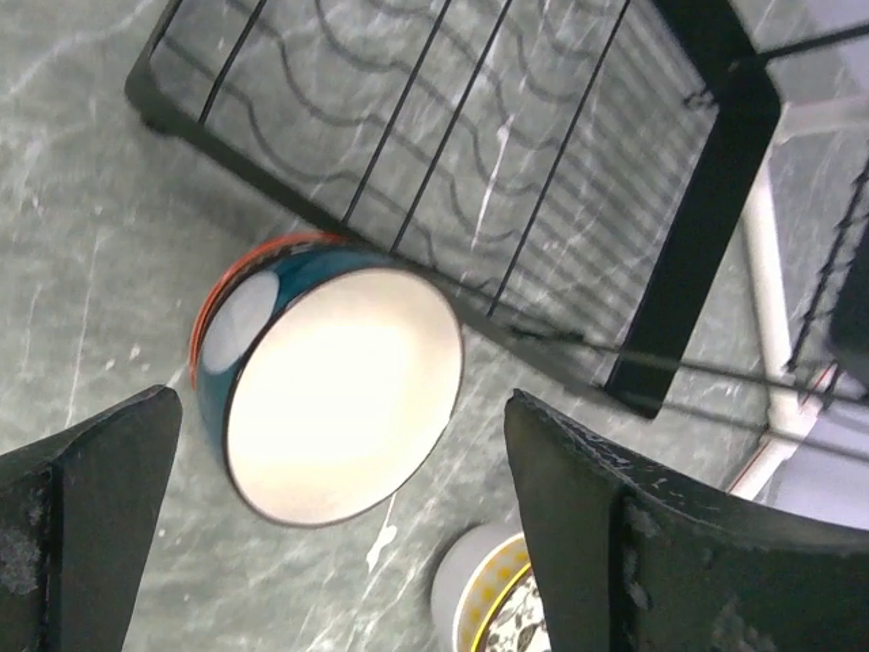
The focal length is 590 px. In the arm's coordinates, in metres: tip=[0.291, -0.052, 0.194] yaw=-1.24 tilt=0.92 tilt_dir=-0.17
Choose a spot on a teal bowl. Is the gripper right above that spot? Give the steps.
Teal bowl: at (340, 394)
Spot straight below the gripper: (251, 363)
Gap right in the image: about 0.042 m
Gap up in the image: about -0.017 m
Image right, in the arm's axes = (cos(yaw), sin(yaw)) = (cos(-1.24), sin(-1.24)) = (0.325, -0.946)
Image up, in the arm's axes = (-sin(yaw), cos(yaw)) = (0.946, 0.325)
Move = gap right * image right + gap up * image up = 0.042 * (0.325, -0.946) + (-0.017) * (0.946, 0.325) = (-0.002, -0.045) m
Target = tip + move = (0.291, -0.052) + (-0.002, -0.045) = (0.289, -0.097) m
Length of the move = sqrt((-0.002)^2 + (-0.045)^2) = 0.045 m
Lined up (within 0.02 m)? 0.045 >= 0.02, so no
